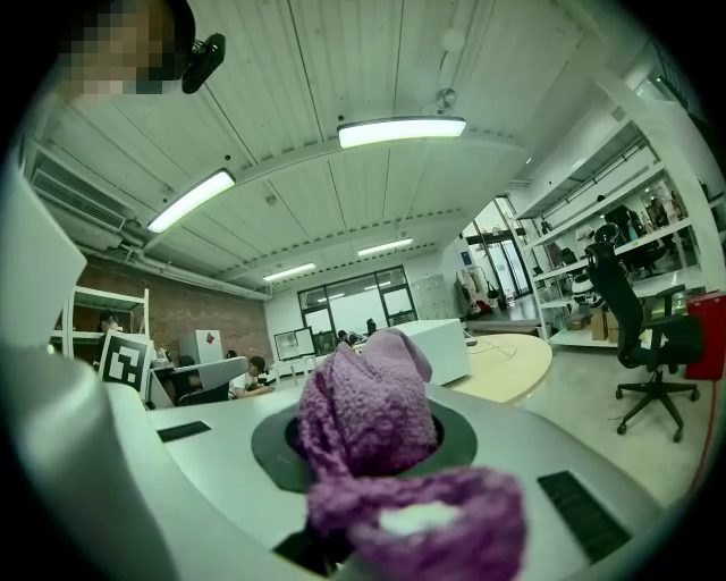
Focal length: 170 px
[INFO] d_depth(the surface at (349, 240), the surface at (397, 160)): 4.8 ft.
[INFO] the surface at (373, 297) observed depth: 17.4 ft.
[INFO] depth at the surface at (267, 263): 10.8 ft.
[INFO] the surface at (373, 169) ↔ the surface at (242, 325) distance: 14.9 ft.
